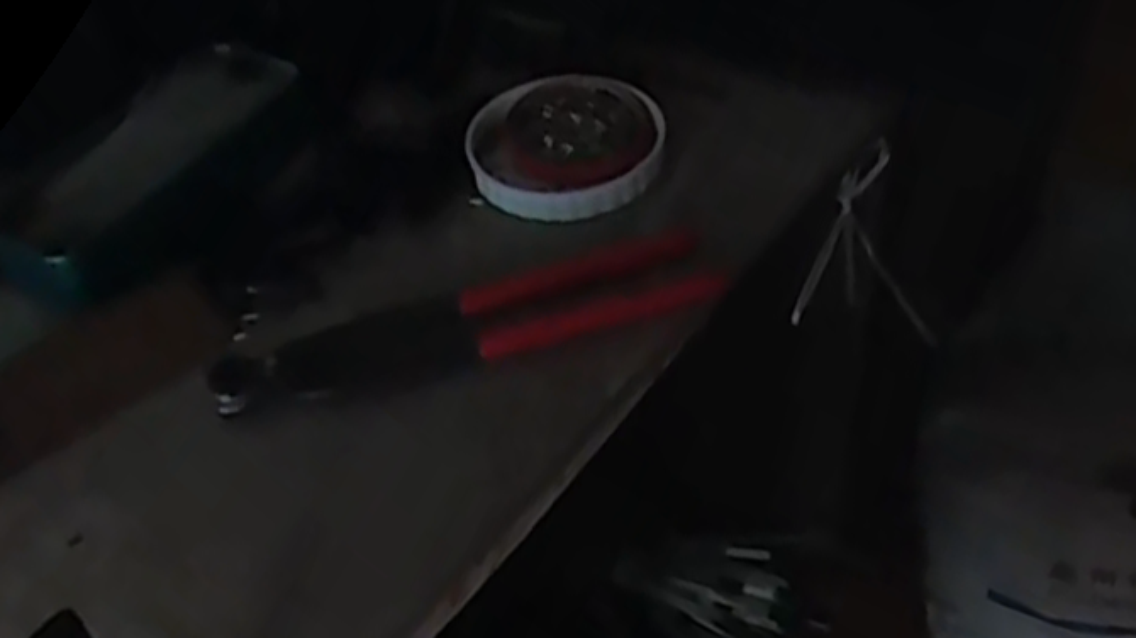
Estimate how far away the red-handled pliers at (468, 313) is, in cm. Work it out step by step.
Edge pixels: (218, 411), (721, 273)
Physical size across the view ≈ 19.9 cm
Size in pixels = sqrt((721 - 218)^2 + (411 - 273)^2) = 522 px
Focal length ≈ 1150 px
Distance from the camera = focal length * physical size / size in pixels = 1150 * 19.9 / 522 = 43.8 cm
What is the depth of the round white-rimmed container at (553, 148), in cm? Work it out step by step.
Edge pixels: (465, 145), (664, 145)
Physical size across the view ≈ 8.9 cm
Size in pixels = 664 - 465 = 199 px
Distance from the camera = focal length * physical size / size in pixels = 1150 * 8.9 / 199 = 51.4 cm
